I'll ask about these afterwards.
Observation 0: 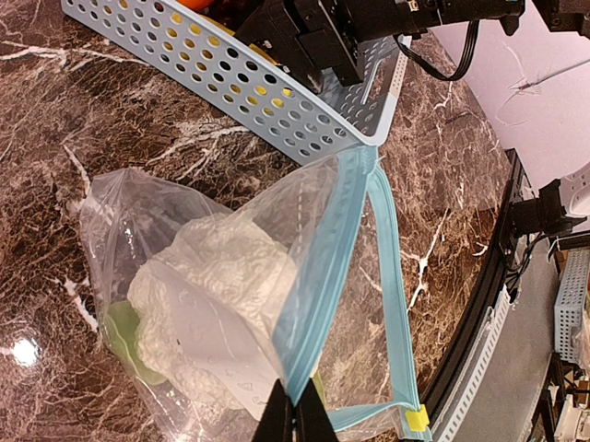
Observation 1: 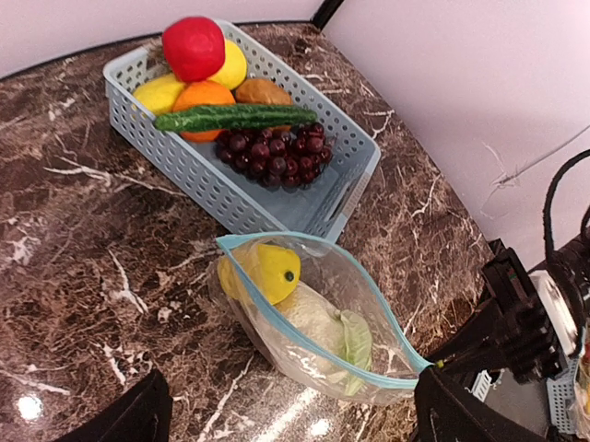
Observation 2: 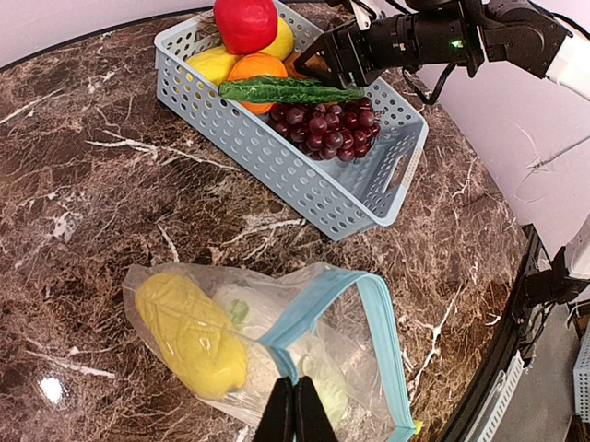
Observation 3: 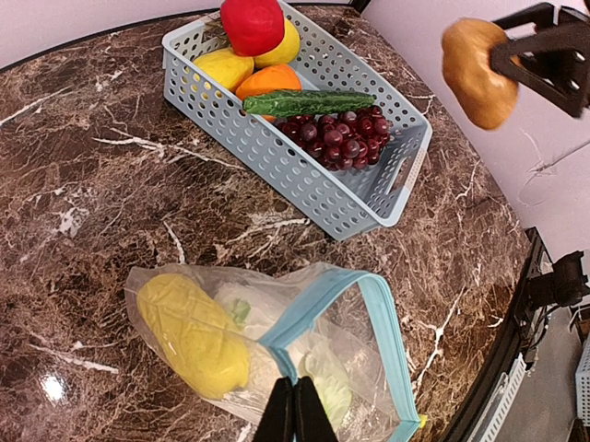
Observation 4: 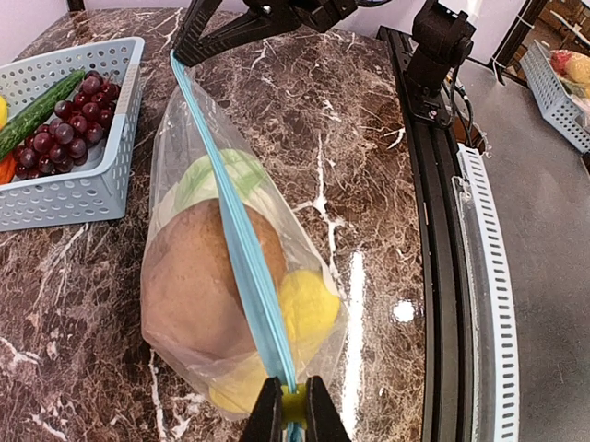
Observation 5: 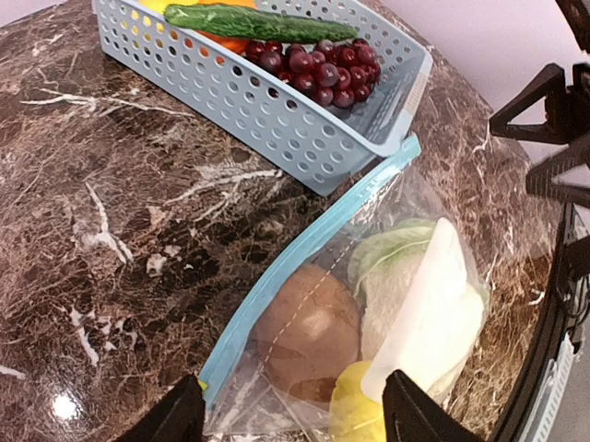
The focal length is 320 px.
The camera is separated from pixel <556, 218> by 43.1 centimeters.
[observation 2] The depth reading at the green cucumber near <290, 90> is 29.6 centimeters.
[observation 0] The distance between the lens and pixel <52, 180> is 17.3 centimeters.
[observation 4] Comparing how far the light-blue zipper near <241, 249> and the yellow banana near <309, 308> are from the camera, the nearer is the light-blue zipper.
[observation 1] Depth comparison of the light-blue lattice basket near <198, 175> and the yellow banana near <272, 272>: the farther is the light-blue lattice basket.
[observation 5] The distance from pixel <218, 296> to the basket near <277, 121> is 12.7 centimeters.
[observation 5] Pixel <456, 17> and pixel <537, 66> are 19.5 centimeters apart.
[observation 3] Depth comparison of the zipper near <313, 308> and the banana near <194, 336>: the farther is the banana.
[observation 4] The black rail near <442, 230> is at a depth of 32.4 centimeters.
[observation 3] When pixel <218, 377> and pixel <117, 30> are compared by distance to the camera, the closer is pixel <218, 377>.
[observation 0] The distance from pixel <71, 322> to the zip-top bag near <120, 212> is 8.2 centimeters.
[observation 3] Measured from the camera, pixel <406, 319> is 35.9 centimeters away.
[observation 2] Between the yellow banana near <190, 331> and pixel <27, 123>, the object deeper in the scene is pixel <27, 123>.
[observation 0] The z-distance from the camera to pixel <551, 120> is 49.2 centimeters.
